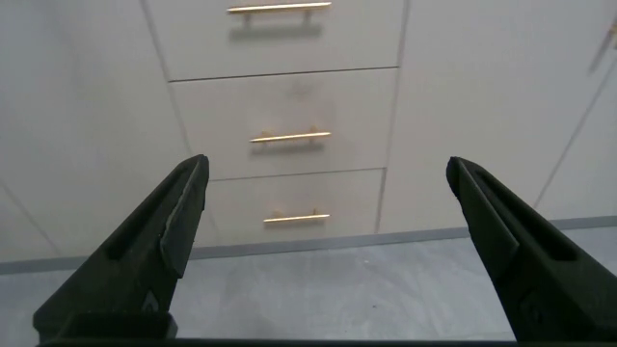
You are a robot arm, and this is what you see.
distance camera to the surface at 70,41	19.8 inches.
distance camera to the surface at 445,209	33.2 inches.
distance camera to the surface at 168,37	20.1 inches.
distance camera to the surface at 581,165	30.8 inches.
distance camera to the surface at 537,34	22.1 inches.
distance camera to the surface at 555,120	27.1 inches.
